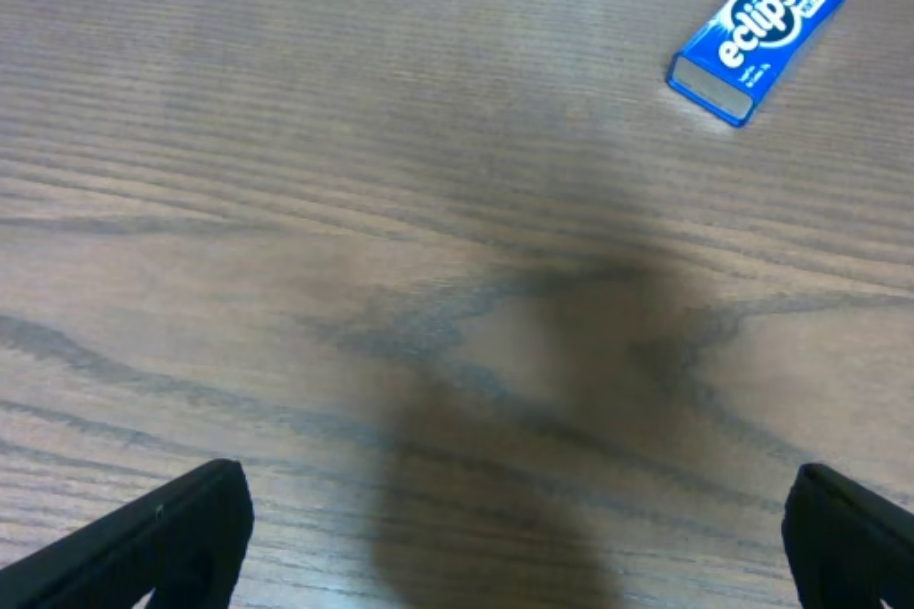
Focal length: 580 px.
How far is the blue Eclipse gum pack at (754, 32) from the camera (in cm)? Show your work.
True size ≈ 3.4 cm
Edge pixels: (723, 7), (789, 60)
Size in pixels = √((789 − 723)² + (60 − 7)²) = 85 px
Distance from the camera = focal length × true size ÷ size in pixels = 580 × 3.4 ÷ 85 = 23.2 cm
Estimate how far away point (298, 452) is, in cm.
19.4
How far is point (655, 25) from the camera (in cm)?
26.2
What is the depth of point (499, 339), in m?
0.208
